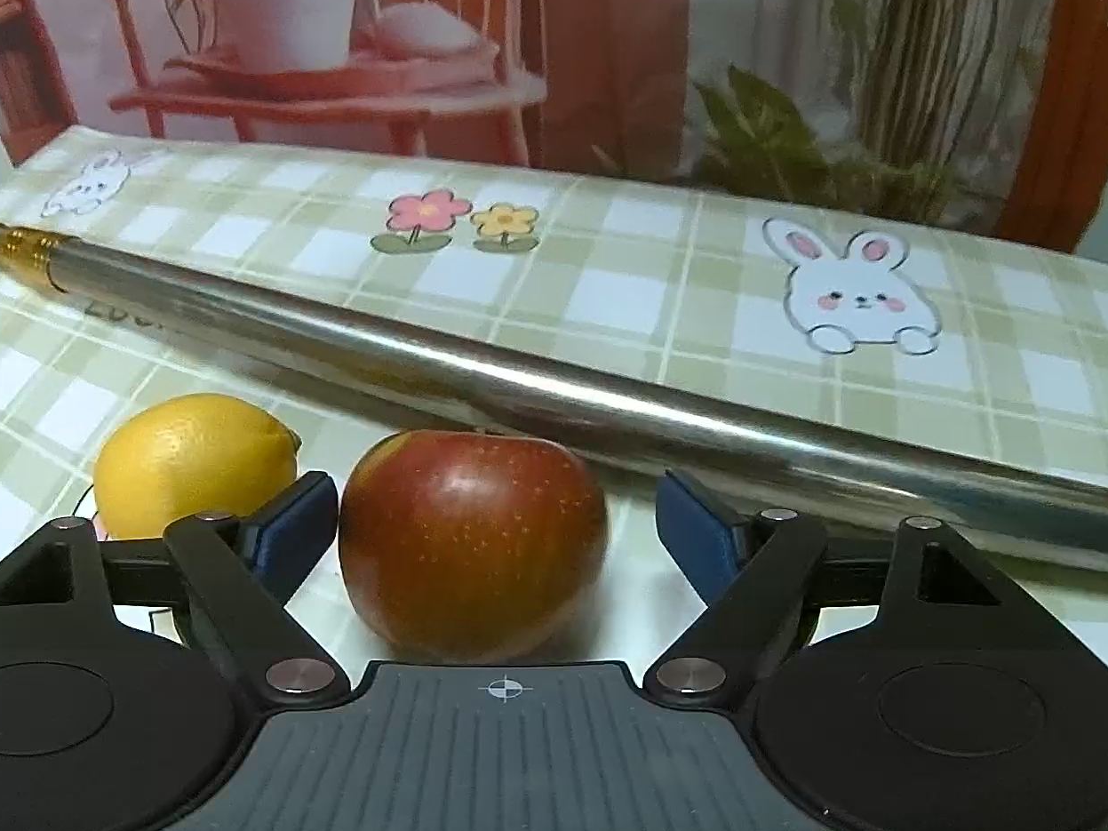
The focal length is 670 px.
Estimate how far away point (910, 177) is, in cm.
44.6
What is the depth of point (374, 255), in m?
0.299
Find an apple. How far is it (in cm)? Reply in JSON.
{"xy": [471, 540], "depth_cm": 12.5}
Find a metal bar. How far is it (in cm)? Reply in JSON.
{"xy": [777, 459], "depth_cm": 17.3}
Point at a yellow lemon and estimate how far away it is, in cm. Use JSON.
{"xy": [195, 451], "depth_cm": 16.3}
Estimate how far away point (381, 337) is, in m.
0.219
